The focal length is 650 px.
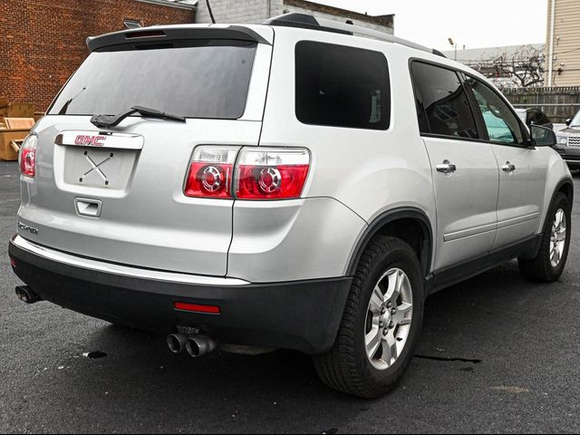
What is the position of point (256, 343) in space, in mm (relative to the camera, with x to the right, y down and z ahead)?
(-146, 552, 2871)

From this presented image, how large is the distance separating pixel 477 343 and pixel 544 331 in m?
0.60

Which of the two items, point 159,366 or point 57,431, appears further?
point 159,366

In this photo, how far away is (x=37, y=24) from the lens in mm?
22781

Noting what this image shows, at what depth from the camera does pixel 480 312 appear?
4.96 meters

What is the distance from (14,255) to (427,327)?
8.93 feet

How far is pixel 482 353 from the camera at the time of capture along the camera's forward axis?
404 centimetres

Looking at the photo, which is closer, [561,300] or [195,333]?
[195,333]

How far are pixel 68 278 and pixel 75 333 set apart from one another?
141 cm

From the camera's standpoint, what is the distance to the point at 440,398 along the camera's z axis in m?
3.38

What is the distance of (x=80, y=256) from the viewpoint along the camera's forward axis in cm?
311

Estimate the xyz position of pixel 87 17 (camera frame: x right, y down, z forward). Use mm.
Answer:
(-7495, -7394, 24141)

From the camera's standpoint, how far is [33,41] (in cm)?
2281

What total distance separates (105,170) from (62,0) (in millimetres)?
22669

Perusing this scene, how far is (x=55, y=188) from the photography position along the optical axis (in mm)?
3215

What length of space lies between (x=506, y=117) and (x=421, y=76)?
1391mm

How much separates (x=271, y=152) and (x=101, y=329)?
2.29 metres

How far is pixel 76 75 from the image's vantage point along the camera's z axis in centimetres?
367

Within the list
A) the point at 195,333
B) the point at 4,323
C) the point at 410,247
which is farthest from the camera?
the point at 4,323

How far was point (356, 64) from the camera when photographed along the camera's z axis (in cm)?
339

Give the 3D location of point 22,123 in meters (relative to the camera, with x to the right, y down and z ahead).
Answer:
(-7.93, -2.78, 19.31)

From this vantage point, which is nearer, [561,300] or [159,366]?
[159,366]

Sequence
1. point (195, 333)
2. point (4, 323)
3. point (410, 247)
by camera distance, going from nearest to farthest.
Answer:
point (195, 333)
point (410, 247)
point (4, 323)
